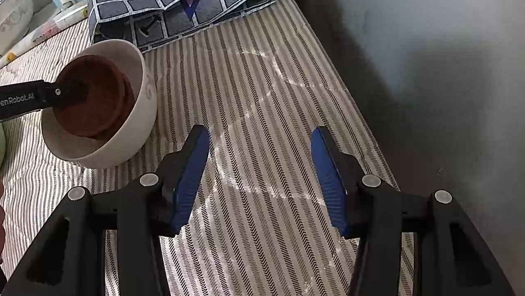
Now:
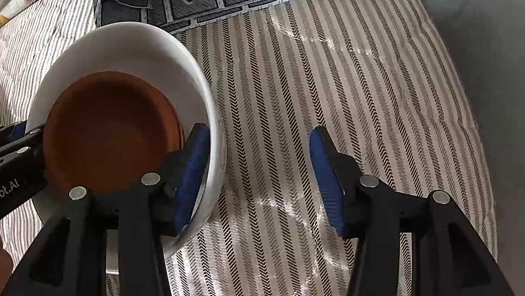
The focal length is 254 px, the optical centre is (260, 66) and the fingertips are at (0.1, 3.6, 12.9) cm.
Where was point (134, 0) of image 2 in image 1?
[115, 36]
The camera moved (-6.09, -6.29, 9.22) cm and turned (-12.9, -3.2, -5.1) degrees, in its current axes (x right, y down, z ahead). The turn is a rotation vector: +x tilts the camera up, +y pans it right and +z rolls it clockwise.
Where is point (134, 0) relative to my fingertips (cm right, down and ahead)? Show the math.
In image 1: (115, 36)
Lens distortion: noticeable, but triangulation still works here
Corrected for the turn = (115, 36) rotated by (12.9, 3.2, 5.1) degrees = (131, -36)
Shift in y = -36 - 0 = -36 px
Pixels from centre = -36 - 66 = -102 px
Depth = (focal length · move down - pixels from centre · move ahead) / shift = (254 · (-6.29) - (-102) · 9.22) / (-36) = (-1597.66 - (-940.44)) / (-36) = -657.22 / (-36) = 18.3 cm
Right of the camera ≈ -10.2 cm
Down from the camera ≈ -5.4 cm
From the fingertips = (right, down, depth) - fingertips = (-10.2, -5.4, 18.3) - (0.1, 3.6, 12.9) = (-10.3, -9.0, 5.4) cm
Between the fingers? no
